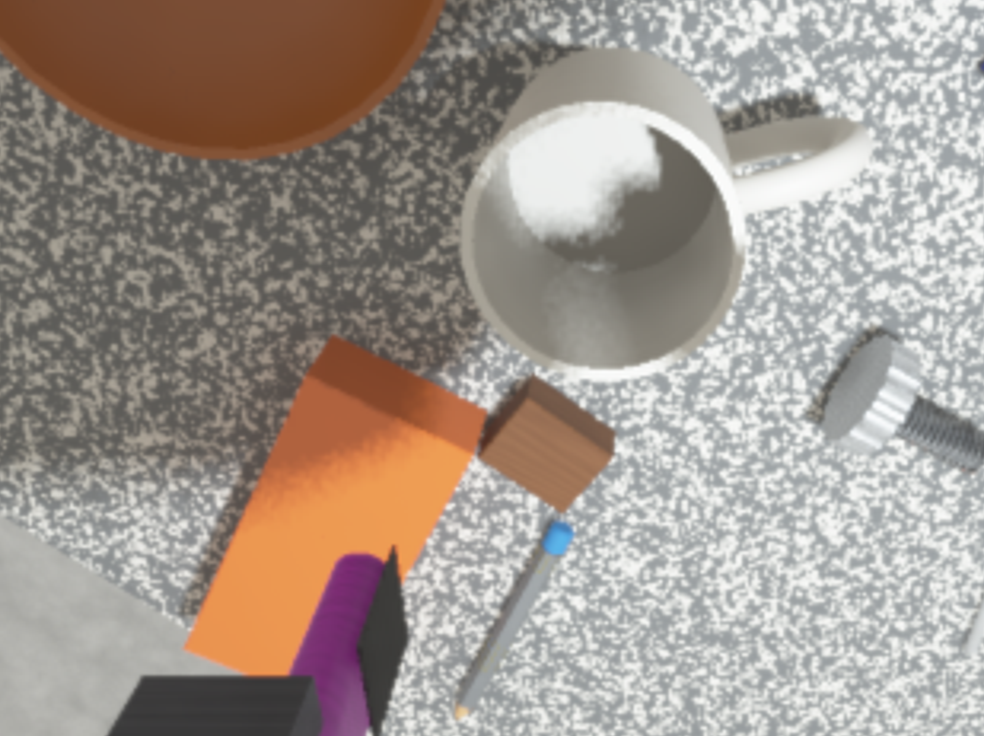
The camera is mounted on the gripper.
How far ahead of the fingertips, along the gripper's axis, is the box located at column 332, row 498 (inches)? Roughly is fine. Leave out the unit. 7
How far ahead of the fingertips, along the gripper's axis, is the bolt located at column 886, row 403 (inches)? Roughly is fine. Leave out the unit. 7
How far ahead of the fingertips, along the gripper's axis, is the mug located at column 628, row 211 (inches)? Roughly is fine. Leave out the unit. 8
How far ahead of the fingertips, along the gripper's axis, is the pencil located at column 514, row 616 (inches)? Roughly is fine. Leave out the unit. 8
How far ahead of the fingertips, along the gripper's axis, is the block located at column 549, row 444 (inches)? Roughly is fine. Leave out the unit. 8
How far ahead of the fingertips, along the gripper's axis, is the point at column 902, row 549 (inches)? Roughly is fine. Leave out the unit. 8
